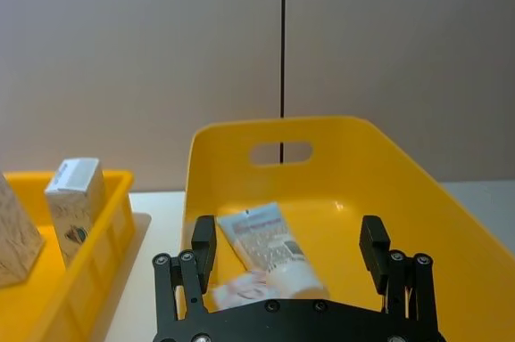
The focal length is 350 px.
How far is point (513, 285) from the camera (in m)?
0.209
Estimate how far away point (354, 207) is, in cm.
43.4
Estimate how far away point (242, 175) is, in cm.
43.0
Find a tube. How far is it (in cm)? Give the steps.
Location: (259, 236)
Endpoints: (252, 270), (297, 244)
Size in pixels = √((297 − 252)² + (270 − 244)²) = 52 px
True size ≈ 5.3 cm
Distance = focal length × true size ÷ size in pixels = 350 × 5.3 ÷ 52 = 35.7 cm
